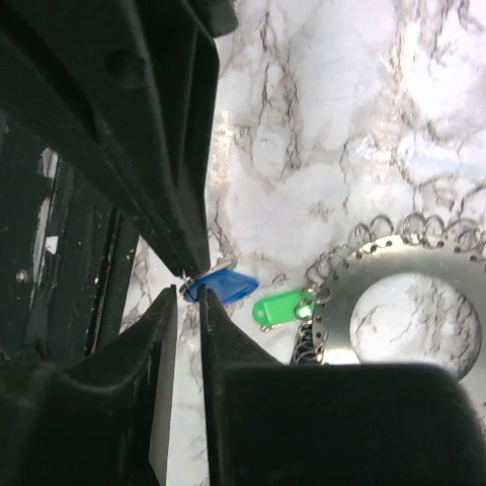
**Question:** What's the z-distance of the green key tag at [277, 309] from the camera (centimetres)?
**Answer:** 30.7 cm.

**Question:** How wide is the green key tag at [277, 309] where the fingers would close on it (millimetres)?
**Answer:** 22 mm.

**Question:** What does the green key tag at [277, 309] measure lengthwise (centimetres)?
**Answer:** 4.9 cm.

